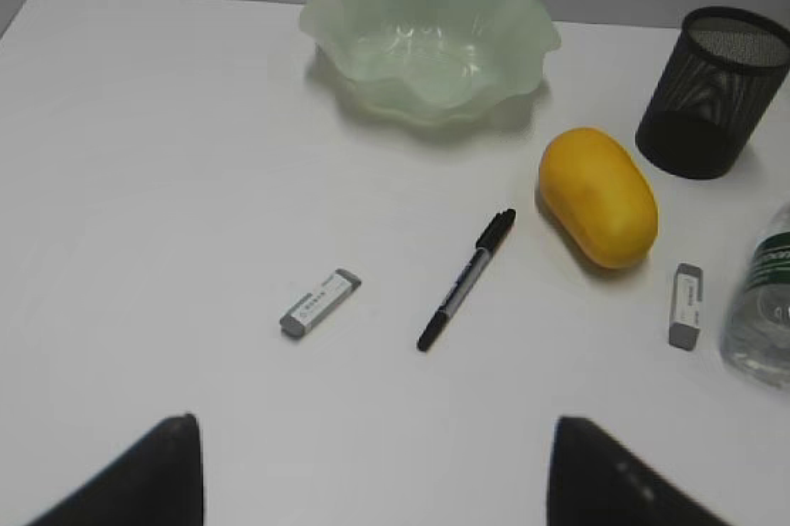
In this shot, the vertical image direction of the smooth yellow-orange oval mango @ (593, 186) with respect to the small grey-and-white block eraser @ (327, 296) is up.
Best lateral move for the gripper to line up with the bottle @ (766, 340): right.
Looking at the image, the bottle @ (766, 340) is positioned relative to the pen @ (502, 222) in this vertical direction: down.
In image coordinates, the smooth yellow-orange oval mango @ (593, 186) lies on the following side of the gripper: right.
